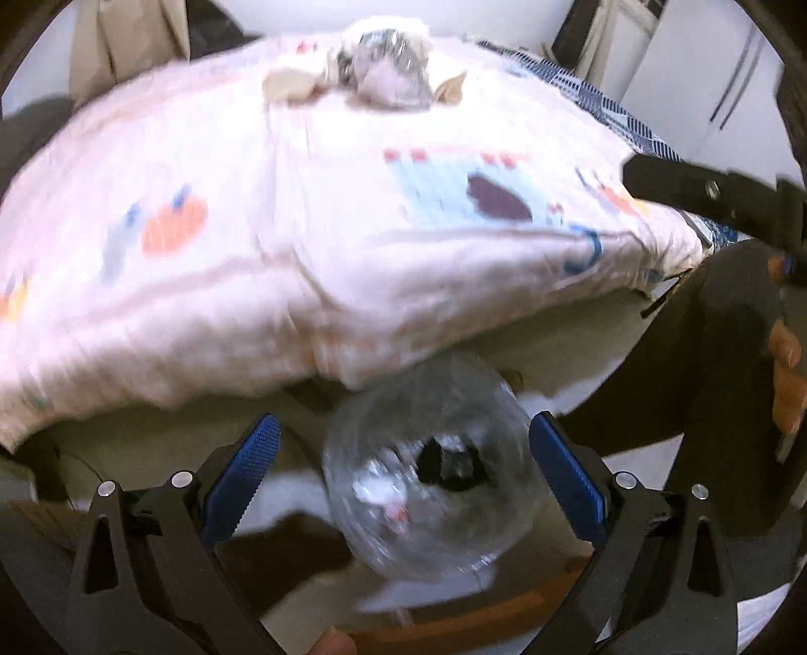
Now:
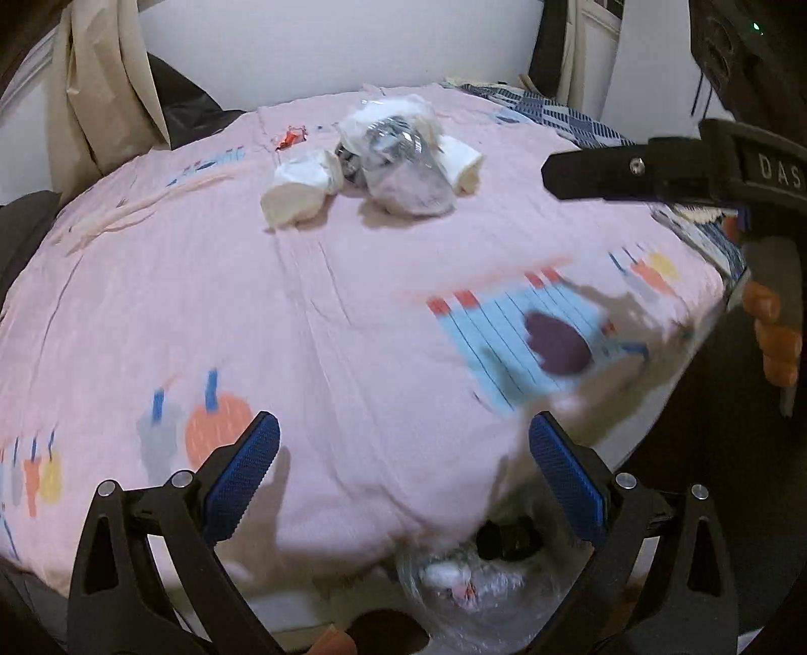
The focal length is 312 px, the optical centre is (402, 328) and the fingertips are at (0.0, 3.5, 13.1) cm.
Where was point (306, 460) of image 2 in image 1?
[237, 233]
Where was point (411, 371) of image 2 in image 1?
[352, 189]
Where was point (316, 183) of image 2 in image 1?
[312, 70]
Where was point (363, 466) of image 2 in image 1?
[283, 234]
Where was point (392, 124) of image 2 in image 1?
[384, 32]
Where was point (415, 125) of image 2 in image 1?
[405, 35]
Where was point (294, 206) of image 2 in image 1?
[289, 85]
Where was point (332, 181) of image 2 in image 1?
[326, 73]
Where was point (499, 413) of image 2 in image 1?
[424, 226]
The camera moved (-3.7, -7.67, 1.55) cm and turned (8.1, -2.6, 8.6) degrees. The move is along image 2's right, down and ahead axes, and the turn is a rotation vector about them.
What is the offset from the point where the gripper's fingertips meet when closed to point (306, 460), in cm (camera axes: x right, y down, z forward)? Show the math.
Match in image 1: (237, 233)
Lens distortion: too large to triangulate
Depth ≈ 13.1 cm
Right of the camera ≈ -4.5 cm
Down from the camera ≈ 6.2 cm
From the fingertips = (right, down, depth) − fingertips = (-4.5, 6.2, 13.1) − (0.0, 3.5, 13.1) = (-4.5, 2.7, 0.0) cm
If I closed now, would that point be between the fingertips? no
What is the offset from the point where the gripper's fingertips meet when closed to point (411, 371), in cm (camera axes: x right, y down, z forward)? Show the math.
Match in image 1: (352, 189)
Lens distortion: too large to triangulate
Depth ≈ 16.4 cm
Right of the camera = (x − centre x) × depth / focal length = (411 − 402) × 16.4 / 312 = 0.5 cm
Down from the camera = (y − centre y) × depth / focal length = (371 − 328) × 16.4 / 312 = 2.3 cm
From the fingertips = (right, down, depth) − fingertips = (0.5, 2.3, 16.4) − (0.0, 3.5, 13.1) = (0.5, -1.2, 3.3) cm
If I closed now, would that point be between the fingertips? no
